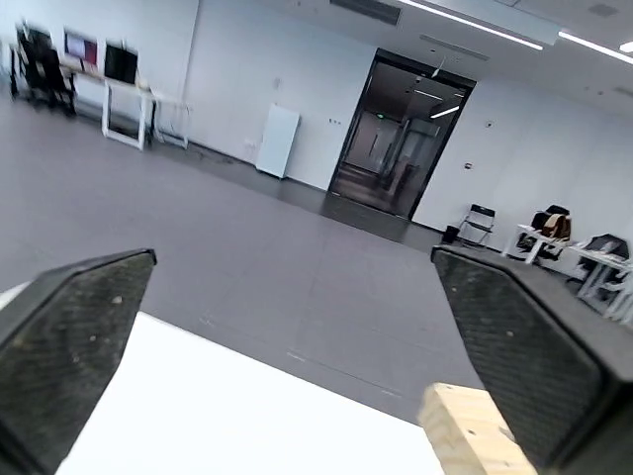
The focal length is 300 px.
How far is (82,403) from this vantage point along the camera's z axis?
0.067 m

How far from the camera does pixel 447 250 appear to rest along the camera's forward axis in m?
0.090

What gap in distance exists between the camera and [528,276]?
6.5cm

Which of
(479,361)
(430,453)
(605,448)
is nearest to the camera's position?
(605,448)

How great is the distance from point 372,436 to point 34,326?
0.424m

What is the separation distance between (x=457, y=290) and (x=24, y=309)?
99 millimetres

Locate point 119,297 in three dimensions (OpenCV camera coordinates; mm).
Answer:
(-52, 13, 80)

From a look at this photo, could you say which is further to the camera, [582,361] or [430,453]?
[430,453]

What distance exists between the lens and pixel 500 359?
0.067 meters

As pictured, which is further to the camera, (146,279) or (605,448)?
(146,279)

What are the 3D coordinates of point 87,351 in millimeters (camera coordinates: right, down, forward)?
(-52, 24, 69)

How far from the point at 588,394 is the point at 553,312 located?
0.047 ft

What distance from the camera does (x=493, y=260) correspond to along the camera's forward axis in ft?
0.237

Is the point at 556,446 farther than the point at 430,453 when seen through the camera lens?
No

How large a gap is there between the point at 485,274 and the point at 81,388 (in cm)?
9.7

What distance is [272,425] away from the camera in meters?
0.368

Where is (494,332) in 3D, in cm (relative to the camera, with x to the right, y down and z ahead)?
(4.2, 1.9, 6.9)

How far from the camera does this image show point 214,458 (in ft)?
1.039

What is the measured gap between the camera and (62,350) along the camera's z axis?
0.198 ft

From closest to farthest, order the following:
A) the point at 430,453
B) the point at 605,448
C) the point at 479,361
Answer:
1. the point at 605,448
2. the point at 479,361
3. the point at 430,453

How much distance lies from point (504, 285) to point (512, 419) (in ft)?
0.093

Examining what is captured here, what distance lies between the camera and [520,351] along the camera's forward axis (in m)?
0.061

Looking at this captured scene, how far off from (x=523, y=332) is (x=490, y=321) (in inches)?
0.42
